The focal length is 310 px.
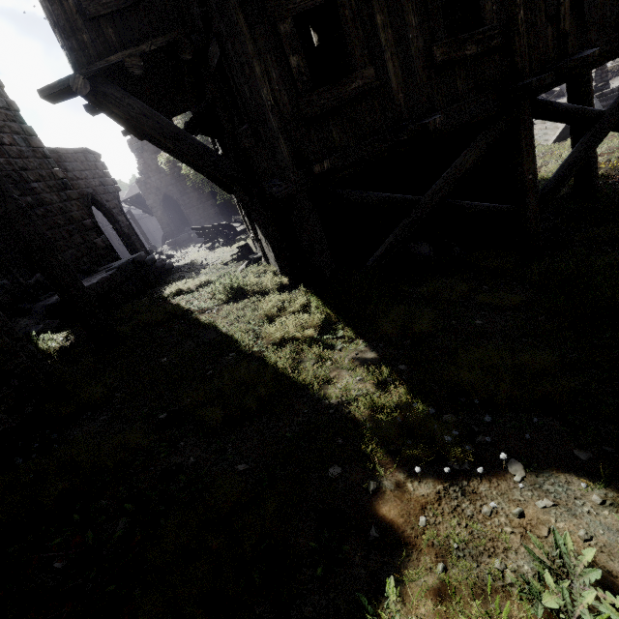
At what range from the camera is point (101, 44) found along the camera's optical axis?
5535 mm

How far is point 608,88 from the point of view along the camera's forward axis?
51.0 ft

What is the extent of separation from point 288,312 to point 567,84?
10581 mm

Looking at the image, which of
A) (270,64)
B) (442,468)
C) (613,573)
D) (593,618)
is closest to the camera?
(593,618)

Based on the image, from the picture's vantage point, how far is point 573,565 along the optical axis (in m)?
1.54

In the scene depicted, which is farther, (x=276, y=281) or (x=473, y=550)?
(x=276, y=281)

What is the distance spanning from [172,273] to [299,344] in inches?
421

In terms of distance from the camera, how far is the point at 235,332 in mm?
5211

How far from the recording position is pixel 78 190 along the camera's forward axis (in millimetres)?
14984

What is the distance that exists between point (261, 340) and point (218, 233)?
44.6 ft

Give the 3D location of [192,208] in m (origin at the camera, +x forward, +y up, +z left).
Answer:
(30.89, 10.09, 11.63)

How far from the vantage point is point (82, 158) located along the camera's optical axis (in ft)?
52.8

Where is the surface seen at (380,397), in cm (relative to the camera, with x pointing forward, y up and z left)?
(298, -84, -69)

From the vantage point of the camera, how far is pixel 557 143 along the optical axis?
16.1 metres

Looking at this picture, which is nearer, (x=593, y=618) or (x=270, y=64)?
(x=593, y=618)

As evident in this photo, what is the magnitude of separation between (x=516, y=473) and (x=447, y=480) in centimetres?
47

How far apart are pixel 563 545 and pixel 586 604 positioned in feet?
0.81

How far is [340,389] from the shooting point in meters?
3.43

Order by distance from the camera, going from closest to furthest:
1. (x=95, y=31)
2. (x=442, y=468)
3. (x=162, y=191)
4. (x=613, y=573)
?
(x=613, y=573) < (x=442, y=468) < (x=95, y=31) < (x=162, y=191)

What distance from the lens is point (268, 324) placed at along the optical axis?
5199 millimetres

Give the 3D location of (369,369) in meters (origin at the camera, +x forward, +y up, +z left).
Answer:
(3.72, -0.73, -0.73)

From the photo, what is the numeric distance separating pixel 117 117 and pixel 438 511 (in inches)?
370
